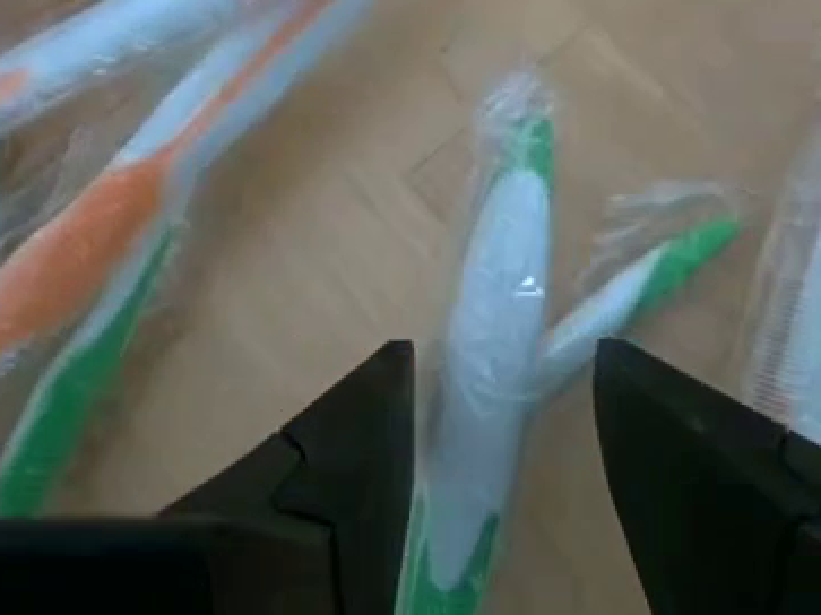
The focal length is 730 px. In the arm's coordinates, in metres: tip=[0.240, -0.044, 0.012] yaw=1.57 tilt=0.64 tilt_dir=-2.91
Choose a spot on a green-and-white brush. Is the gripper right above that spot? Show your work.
Green-and-white brush: pixel (485, 342)
Where the gripper would land: (501, 366)
Offset right in the picture ≈ -0.002 m
Offset up in the picture ≈ 0.003 m
Picture right, in the arm's axes = (cos(yaw), sin(yaw)) = (cos(1.57), sin(1.57)) = (0.001, 1.000)
Picture up, in the arm's axes = (-sin(yaw), cos(yaw)) = (-1.000, 0.001)
Move = offset right × picture right + offset up × picture up = -0.002 × (0.001, 1.000) + 0.003 × (-1.000, 0.001) = (-0.003, -0.002) m
Target = tip + move = (0.240, -0.044) + (-0.003, -0.002) = (0.237, -0.046) m
Distance to move = √((-0.003)² + (-0.002)²) = 0.004 m
Lined up (within 0.02 m)? 0.004 < 0.02, so yes
